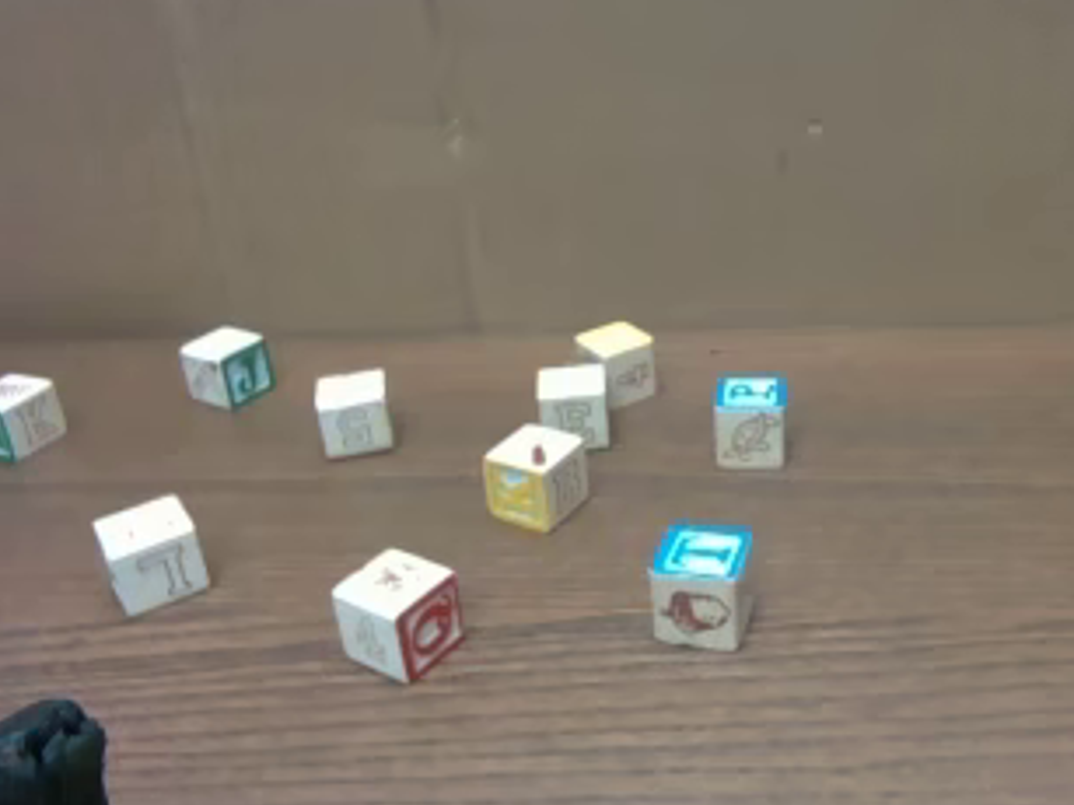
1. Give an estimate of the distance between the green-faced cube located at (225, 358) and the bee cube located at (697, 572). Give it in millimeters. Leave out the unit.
308
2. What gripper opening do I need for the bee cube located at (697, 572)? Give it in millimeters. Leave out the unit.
33
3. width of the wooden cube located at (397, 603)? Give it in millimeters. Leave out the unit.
46
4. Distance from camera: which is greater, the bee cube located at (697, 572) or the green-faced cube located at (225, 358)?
green-faced cube
